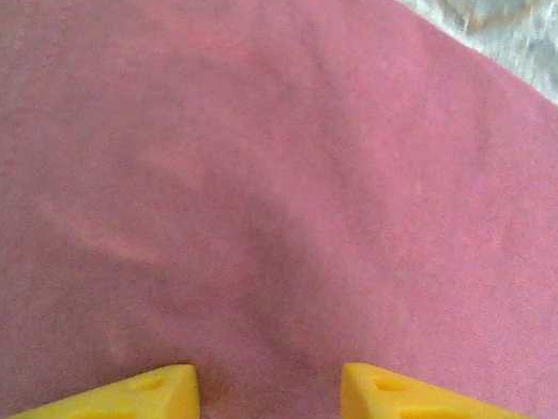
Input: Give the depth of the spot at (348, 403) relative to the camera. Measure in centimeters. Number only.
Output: 8.4
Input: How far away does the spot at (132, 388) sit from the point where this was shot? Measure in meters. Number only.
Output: 0.075
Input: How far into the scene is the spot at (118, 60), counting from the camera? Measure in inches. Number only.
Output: 3.7
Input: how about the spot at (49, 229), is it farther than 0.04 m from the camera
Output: yes
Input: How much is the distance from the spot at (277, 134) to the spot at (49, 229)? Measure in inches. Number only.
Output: 2.2
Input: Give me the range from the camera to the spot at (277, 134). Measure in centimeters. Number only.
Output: 10.4
